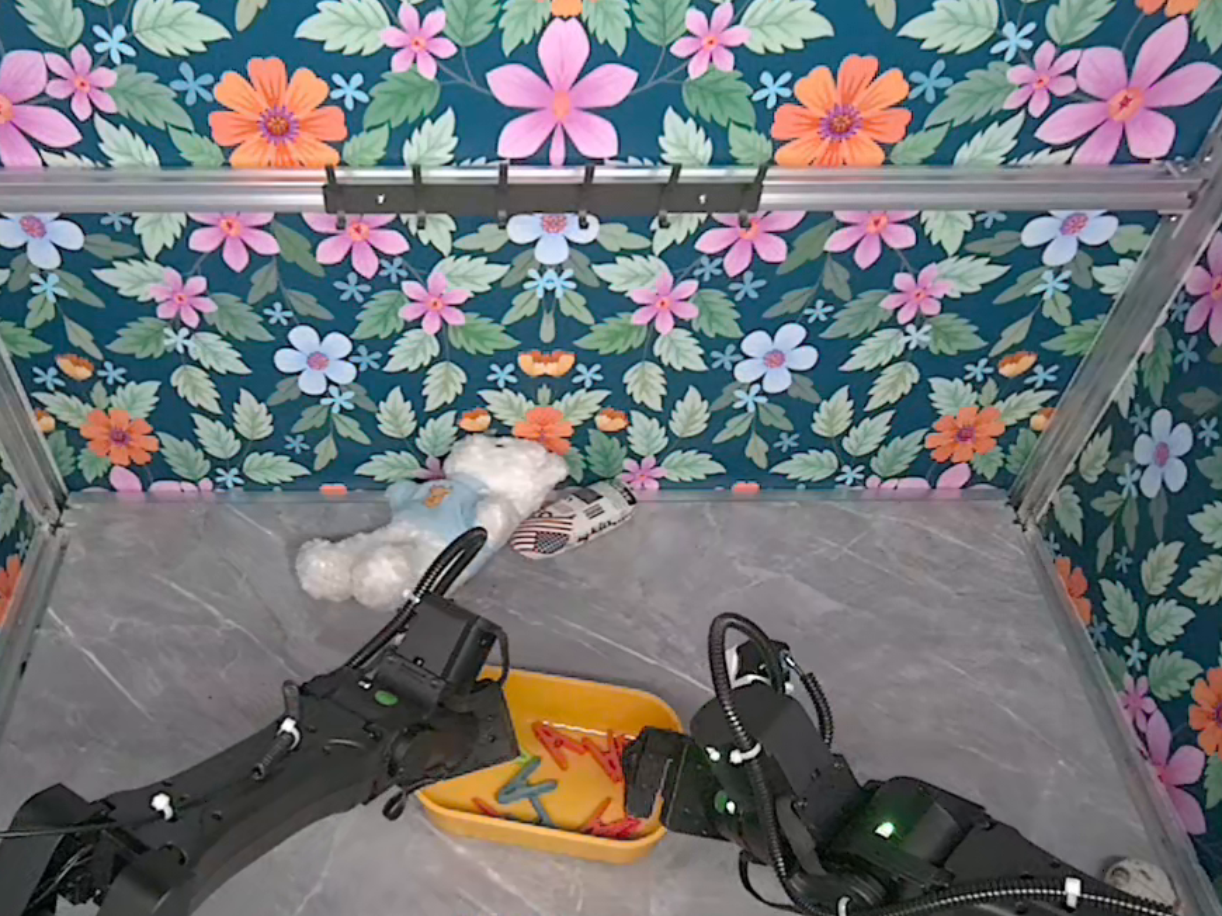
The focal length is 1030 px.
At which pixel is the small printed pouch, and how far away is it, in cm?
(579, 510), 116.4 cm
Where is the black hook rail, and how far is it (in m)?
(419, 200), 0.950 m
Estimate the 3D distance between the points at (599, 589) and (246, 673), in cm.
39.1
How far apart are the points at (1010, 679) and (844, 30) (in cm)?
64.4
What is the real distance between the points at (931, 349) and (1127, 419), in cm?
21.5
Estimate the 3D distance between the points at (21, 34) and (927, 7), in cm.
74.5
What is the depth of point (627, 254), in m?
1.028
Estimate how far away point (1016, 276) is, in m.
1.040
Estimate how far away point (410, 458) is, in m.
1.225
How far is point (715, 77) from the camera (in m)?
0.885
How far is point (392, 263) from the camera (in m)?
1.029
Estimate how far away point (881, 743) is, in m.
1.022
